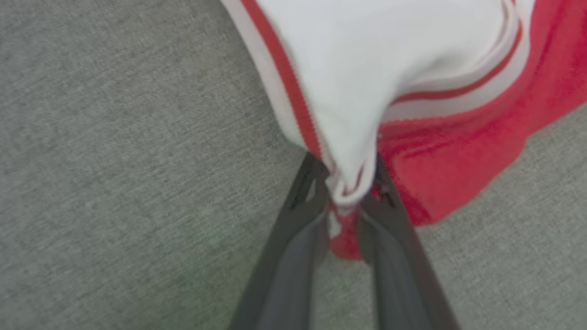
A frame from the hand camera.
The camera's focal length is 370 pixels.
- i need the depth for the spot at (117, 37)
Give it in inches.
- 4.6 in.
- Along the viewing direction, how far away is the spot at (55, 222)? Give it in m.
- 0.121 m, roughly.
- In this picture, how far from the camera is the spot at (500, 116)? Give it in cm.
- Around 10.9 cm.
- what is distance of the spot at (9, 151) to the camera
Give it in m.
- About 0.120 m from the camera.
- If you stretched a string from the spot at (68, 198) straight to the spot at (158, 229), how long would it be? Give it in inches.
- Somewhere around 1.2 in.
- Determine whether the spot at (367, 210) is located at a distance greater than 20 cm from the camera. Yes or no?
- No
